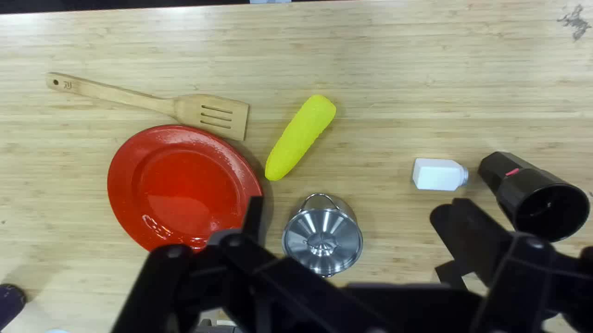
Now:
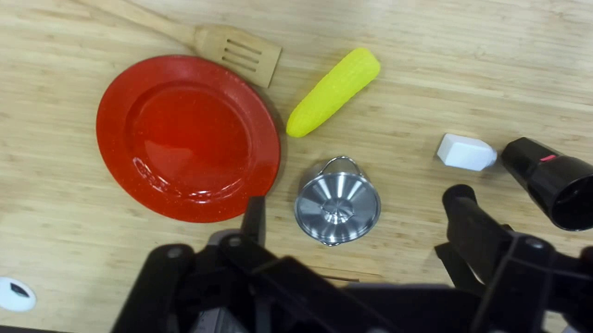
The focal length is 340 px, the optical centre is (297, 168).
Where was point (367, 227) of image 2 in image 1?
[352, 259]
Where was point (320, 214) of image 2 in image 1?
[306, 249]
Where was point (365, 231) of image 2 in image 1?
[351, 263]
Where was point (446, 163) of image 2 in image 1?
[419, 187]
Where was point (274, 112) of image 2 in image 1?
[254, 160]
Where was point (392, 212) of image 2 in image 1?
[383, 238]
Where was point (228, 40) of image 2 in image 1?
[202, 106]
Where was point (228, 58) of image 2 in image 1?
[205, 121]
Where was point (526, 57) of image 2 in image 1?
[477, 78]
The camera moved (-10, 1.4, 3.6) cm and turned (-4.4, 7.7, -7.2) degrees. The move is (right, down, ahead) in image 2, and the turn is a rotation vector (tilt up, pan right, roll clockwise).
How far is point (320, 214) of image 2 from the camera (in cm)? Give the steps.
Match in image 1: (306, 249)
Lens distortion: small
Corrected for the turn = (306, 249) rotated by (4.4, -7.7, 7.2) degrees = (252, 220)
Parallax in x = 252 − 320 = -68 px
Pixels from centre = 252 − 297 = -45 px
Depth = (focal length × move right − pixels from centre × move ahead) ÷ parallax = (340 × (-10) − (-45) × 3.6) ÷ (-68) = (-3400 − (-162)) ÷ (-68) = -3238 ÷ (-68) = 47.6 cm
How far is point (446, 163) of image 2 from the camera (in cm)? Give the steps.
Match in image 1: (419, 187)
Lens distortion: small
Corrected for the turn = (419, 187) rotated by (4.4, -7.7, 7.2) degrees = (368, 172)
Parallax in x = 368 − 446 = -78 px
Pixels from centre = 368 − 297 = 71 px
Depth = (focal length × move right − pixels from centre × move ahead) ÷ parallax = (340 × (-10) − 71 × 3.6) ÷ (-78) = (-3400 − 255.6) ÷ (-78) = -3655.6 ÷ (-78) = 46.9 cm
